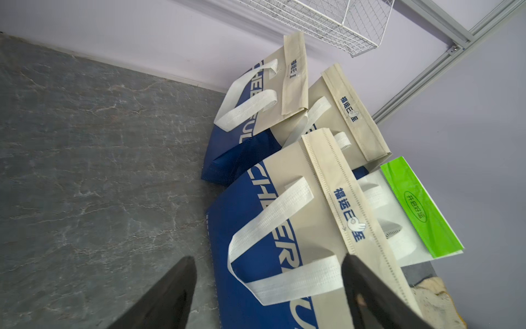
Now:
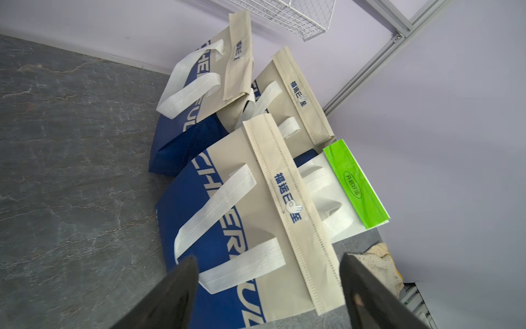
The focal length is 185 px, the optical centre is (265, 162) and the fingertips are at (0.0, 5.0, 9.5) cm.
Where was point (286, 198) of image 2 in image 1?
[347, 215]
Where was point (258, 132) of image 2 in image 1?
[317, 146]
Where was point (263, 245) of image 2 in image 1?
[323, 262]
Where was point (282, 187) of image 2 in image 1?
[342, 203]
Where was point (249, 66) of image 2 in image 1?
[306, 83]
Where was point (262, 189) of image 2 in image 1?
[320, 203]
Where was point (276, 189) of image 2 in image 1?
[336, 205]
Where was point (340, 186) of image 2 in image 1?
[399, 206]
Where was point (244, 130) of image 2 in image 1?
[302, 144]
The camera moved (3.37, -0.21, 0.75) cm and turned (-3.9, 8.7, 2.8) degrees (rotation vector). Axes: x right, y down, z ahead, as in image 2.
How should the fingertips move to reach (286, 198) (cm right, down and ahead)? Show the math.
Match in image 1: (347, 215)
Lens distortion: small
Without the rotation = (347, 215) rotated by (3.9, -8.7, -2.8) degrees = (316, 196)
Parallax in x = 316 - 286 = 30 px
Pixels from centre = 316 - 265 = 51 px
Depth = (focal length * move right - pixels from centre * move ahead) / parallax = (185 * 3.37 - 51 * 0.75) / 30 = (623.45 - 38.25) / 30 = 585.2 / 30 = 19.5 cm
Right of the camera ≈ 2.3 cm
Down from the camera ≈ 3.6 cm
From the fingertips = (right, down, depth) - fingertips = (2.3, 3.6, 19.5) - (0.0, 5.0, 9.5) = (2.3, -1.4, 10.0) cm
Between the fingers? no
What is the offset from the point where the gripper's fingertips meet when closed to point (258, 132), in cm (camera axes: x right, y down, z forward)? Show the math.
Match in image 1: (317, 146)
Lens distortion: small
Without the rotation = (317, 146) rotated by (3.9, -8.7, -2.8) degrees = (287, 132)
Parallax in x = 287 - 258 = 29 px
Pixels from centre = 287 - 265 = 22 px
Depth = (focal length * move right - pixels from centre * move ahead) / parallax = (185 * 3.37 - 22 * 0.75) / 29 = (623.45 - 16.5) / 29 = 606.95 / 29 = 20.9 cm
Right of the camera ≈ -0.7 cm
Down from the camera ≈ -3.1 cm
From the fingertips = (right, down, depth) - fingertips = (-0.7, -3.1, 20.9) - (0.0, 5.0, 9.5) = (-0.7, -8.1, 11.4) cm
Between the fingers? no
